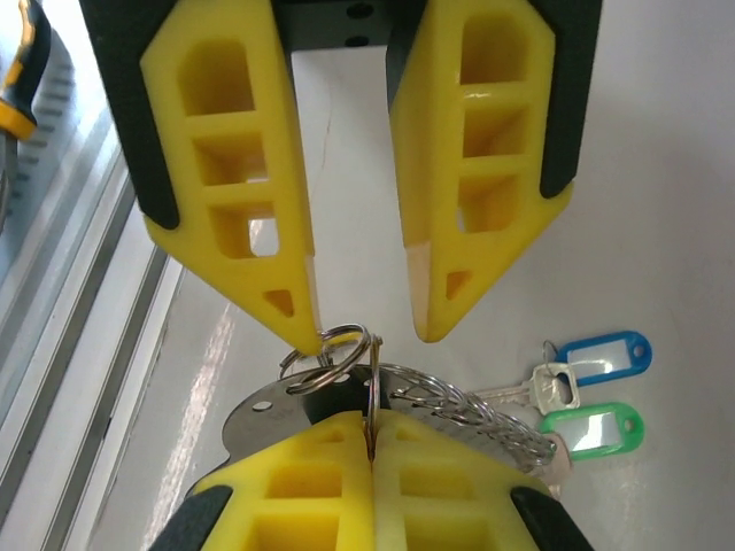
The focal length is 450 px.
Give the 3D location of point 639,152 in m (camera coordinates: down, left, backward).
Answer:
(-0.071, -0.157, -0.256)

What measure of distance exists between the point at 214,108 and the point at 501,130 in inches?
1.97

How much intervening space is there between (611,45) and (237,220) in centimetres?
29.9

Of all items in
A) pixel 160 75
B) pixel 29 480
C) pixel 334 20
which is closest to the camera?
pixel 160 75

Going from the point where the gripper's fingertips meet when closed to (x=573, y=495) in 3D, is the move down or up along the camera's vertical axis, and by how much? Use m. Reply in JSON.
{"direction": "down", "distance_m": 0.065}

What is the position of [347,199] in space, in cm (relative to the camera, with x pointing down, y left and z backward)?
(-4.2, 1.0, -24.7)

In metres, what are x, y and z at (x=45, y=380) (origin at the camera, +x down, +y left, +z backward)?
(0.051, 0.154, -0.216)

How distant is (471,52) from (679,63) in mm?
285

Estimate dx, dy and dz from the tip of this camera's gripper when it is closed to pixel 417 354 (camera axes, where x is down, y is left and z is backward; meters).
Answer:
(0.005, -0.024, -0.126)

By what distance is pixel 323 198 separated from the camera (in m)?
0.247

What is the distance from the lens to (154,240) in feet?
0.244

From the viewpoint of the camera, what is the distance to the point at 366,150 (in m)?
0.256

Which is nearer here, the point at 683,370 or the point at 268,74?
the point at 268,74

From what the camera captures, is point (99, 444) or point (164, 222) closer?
point (164, 222)

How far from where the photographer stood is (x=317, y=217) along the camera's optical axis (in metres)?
0.243

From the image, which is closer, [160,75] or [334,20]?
[160,75]

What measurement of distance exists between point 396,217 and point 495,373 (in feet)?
0.310

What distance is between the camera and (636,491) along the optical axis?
0.659ft

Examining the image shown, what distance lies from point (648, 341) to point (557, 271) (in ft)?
0.176

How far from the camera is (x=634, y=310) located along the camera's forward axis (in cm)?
22.7

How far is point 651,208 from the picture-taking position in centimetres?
24.5

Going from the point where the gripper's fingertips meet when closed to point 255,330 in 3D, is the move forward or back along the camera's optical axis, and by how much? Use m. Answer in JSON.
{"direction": "forward", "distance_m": 0.130}

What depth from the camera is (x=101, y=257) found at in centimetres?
23.5

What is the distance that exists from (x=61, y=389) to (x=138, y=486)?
61 millimetres

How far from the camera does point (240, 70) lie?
0.072 metres

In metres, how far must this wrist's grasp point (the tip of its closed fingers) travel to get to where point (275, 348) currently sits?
0.135

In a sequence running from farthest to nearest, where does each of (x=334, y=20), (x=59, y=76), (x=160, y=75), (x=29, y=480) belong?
(x=59, y=76) > (x=29, y=480) > (x=334, y=20) > (x=160, y=75)
